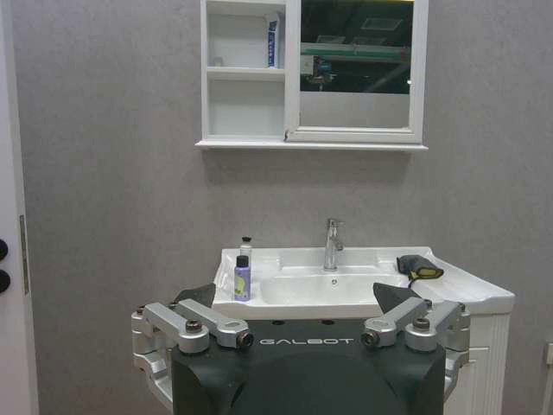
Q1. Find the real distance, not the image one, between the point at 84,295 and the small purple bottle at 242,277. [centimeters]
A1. About 72.6 centimeters.

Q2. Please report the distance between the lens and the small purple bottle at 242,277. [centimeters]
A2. About 92.3 centimeters.

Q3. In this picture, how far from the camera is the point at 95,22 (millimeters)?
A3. About 1154 millimeters.

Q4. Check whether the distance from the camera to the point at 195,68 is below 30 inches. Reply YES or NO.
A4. NO.

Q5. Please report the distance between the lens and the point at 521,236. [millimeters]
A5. About 1377 millimeters.

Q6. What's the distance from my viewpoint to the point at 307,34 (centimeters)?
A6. About 112.2 centimeters.

